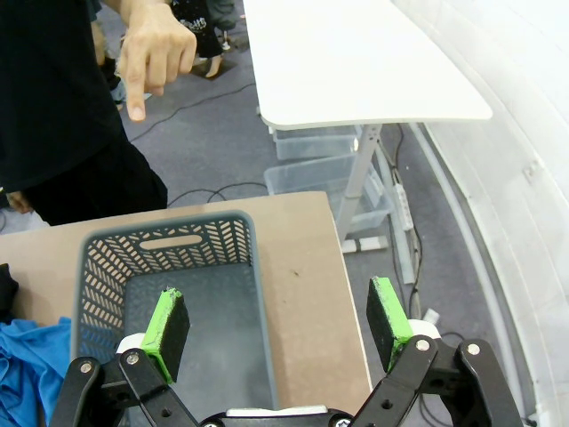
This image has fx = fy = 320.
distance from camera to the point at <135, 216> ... 51.7 centimetres.
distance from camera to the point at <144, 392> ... 7.6 centimetres.
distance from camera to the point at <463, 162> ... 152.9 centimetres.
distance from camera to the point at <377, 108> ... 66.5 centimetres.
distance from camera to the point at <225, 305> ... 43.9 centimetres.
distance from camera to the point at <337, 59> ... 77.2 centimetres.
